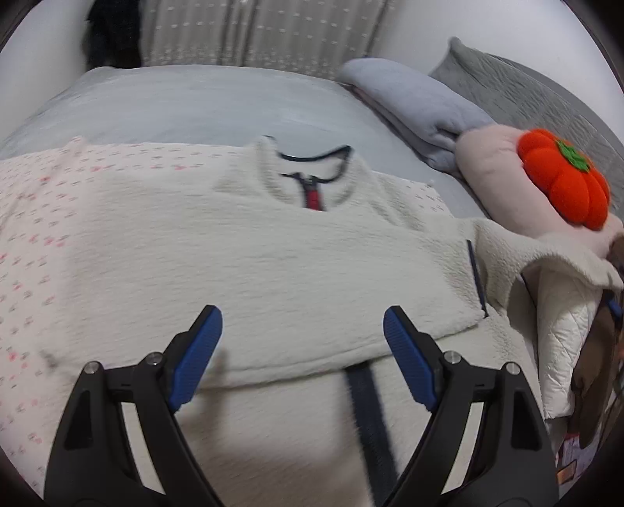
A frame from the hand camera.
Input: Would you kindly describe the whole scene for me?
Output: A cream fleece garment with dark trim lies partly folded on a bed with a small pink and red pattern on its cover. Folded grey bedding, a pale pink cushion and a plush shaped like a pumpkin or tomato sit towards the right. Two black gripper fingers with blue pads reach in from the bottom.
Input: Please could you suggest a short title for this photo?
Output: Laundry Folding by Robot
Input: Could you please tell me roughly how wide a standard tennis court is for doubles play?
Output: A doubles tennis court is about 10.97 metres (36 feet) wide.
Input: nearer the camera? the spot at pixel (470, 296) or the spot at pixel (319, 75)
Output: the spot at pixel (470, 296)
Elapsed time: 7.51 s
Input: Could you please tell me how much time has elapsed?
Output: The elapsed time is 7.51 s.
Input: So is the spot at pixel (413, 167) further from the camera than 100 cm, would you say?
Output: nope
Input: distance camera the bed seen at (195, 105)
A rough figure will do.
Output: about 46 cm
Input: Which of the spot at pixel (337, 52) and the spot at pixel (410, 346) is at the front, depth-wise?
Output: the spot at pixel (410, 346)
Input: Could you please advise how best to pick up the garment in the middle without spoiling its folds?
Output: Support it gently from underneath.
